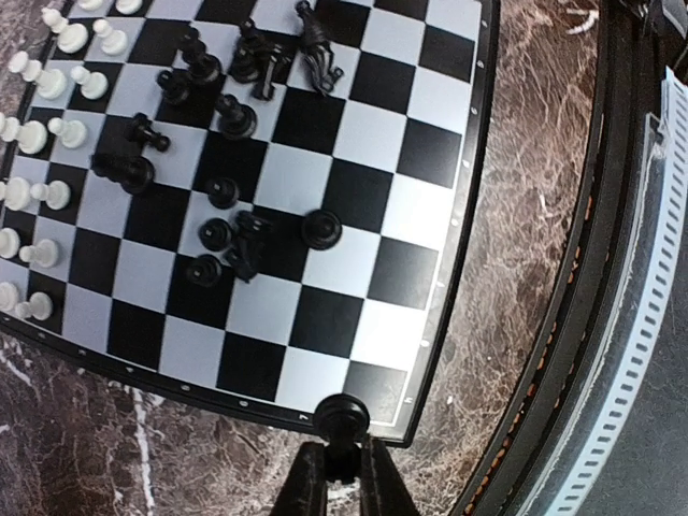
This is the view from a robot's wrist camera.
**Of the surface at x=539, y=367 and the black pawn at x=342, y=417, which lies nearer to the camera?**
black pawn at x=342, y=417

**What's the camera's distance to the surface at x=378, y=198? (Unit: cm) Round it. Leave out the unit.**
18

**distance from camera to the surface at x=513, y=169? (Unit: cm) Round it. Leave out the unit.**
20

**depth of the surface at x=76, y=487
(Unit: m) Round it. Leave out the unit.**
0.18

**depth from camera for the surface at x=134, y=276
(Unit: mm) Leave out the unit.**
169

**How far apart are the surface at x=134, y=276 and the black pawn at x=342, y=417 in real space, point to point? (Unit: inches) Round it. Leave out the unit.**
5

